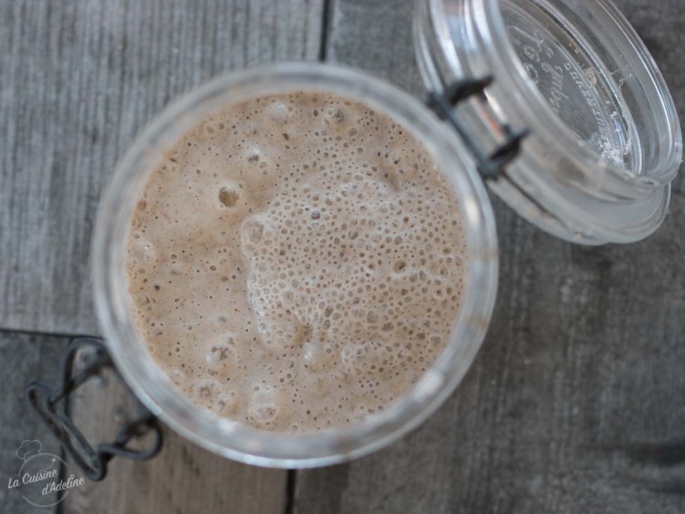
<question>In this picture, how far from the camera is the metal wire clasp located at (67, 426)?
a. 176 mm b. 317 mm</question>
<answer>b.</answer>
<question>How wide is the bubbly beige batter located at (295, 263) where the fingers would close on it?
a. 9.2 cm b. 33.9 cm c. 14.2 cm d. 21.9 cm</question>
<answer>a.</answer>
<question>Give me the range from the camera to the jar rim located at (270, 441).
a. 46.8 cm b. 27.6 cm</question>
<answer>b.</answer>
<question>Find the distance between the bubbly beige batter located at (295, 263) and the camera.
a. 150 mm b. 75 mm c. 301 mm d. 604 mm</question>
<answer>c.</answer>
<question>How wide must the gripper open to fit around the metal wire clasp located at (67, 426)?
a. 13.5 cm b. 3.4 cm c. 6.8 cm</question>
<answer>b.</answer>
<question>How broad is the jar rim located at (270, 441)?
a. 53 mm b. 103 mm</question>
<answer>b.</answer>
